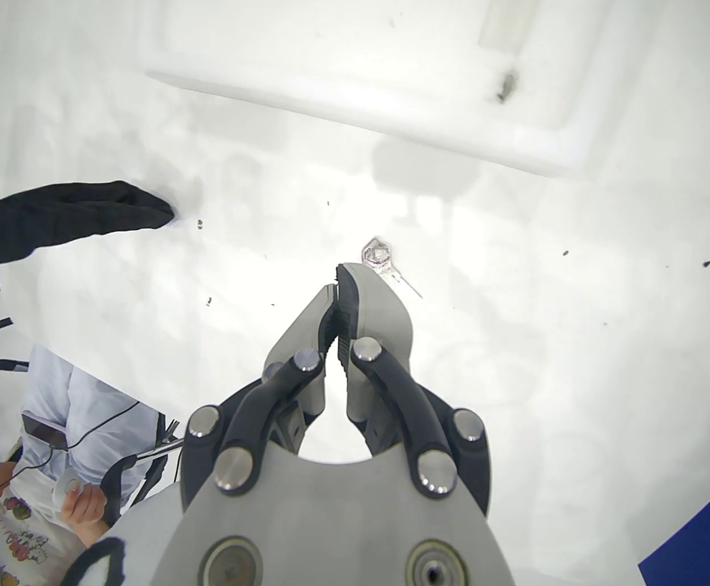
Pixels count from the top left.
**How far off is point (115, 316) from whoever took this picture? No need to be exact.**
Measured from the camera, point (115, 316) is 33cm away.

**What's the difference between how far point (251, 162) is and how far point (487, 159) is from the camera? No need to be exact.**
Relative to point (487, 159), point (251, 162) is further back by 5cm.

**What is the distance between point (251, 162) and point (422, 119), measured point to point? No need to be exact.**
The real-world distance between point (251, 162) and point (422, 119) is approximately 14cm.

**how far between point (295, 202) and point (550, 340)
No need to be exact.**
The distance separating point (295, 202) and point (550, 340) is roughly 23cm.

